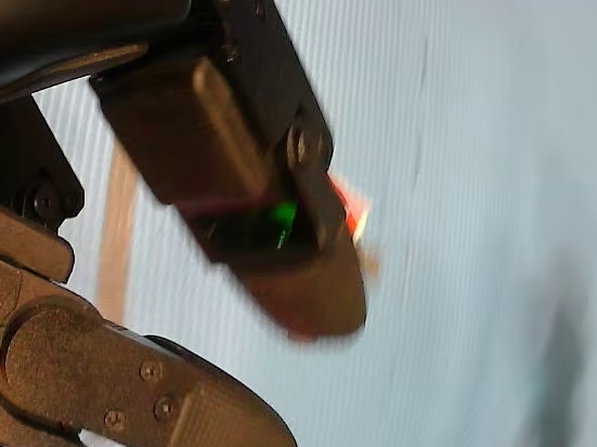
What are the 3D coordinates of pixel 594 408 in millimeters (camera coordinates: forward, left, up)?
(489, -225, -135)

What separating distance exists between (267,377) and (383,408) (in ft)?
0.243

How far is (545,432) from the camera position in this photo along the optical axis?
44.2 cm

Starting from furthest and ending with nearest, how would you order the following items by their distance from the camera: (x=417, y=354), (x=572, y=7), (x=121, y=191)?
(x=572, y=7), (x=417, y=354), (x=121, y=191)

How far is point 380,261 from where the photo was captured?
34.3 centimetres

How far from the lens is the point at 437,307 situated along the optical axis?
1.212ft

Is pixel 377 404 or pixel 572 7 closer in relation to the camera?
pixel 377 404

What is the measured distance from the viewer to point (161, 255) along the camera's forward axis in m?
0.270

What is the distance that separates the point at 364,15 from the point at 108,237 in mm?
174

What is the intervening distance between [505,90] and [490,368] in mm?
167

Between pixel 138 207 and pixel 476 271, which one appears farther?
pixel 476 271

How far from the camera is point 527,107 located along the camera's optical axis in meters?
0.441

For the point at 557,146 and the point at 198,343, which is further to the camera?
the point at 557,146

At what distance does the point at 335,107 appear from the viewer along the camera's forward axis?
1.082ft

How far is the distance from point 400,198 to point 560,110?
191 mm

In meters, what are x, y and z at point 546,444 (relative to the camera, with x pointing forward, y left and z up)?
(0.443, -0.169, -0.145)

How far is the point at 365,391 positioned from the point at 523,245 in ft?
0.504

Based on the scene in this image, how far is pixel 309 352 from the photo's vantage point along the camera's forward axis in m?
0.314

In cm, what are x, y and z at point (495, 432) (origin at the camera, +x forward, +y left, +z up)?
(40.4, -11.8, -12.2)

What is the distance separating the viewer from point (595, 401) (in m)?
0.490

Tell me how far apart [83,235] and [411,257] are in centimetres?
17.0

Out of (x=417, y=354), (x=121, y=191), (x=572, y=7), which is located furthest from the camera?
(x=572, y=7)

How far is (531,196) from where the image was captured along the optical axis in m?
0.434
